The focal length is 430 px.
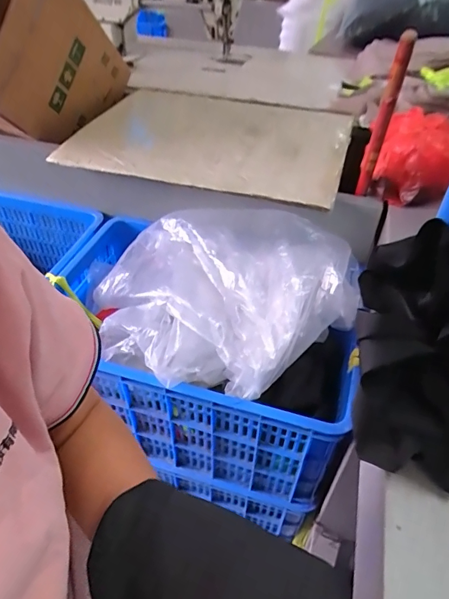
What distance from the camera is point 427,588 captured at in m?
0.387

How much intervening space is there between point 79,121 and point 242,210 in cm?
52.5

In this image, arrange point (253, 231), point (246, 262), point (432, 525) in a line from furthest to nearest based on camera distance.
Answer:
point (253, 231)
point (246, 262)
point (432, 525)

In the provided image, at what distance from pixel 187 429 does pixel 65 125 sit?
754mm

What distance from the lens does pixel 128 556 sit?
0.284 metres

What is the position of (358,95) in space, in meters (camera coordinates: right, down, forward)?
(0.340, -0.518, 1.095)

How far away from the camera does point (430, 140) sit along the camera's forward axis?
764 millimetres

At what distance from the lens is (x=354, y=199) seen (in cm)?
82.2

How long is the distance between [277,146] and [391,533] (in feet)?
2.503

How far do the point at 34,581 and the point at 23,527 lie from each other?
0.149 ft

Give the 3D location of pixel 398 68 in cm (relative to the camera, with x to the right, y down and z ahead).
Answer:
(24.4, -32.4, 60.6)

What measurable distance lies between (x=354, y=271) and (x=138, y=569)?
2.262 ft

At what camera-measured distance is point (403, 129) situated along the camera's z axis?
838mm

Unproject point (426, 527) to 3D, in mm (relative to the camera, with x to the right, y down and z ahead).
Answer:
(192, 216, 410)

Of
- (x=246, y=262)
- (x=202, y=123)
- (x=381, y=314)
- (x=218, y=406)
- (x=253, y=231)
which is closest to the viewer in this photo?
(x=381, y=314)

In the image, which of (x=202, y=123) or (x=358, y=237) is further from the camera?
(x=202, y=123)

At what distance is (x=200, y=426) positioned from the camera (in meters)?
0.754

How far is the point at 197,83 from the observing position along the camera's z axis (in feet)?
4.420

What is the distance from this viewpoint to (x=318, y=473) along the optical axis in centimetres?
77.7

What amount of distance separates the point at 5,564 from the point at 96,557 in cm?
7.0

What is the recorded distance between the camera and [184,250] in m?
0.837

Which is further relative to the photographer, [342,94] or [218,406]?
[342,94]
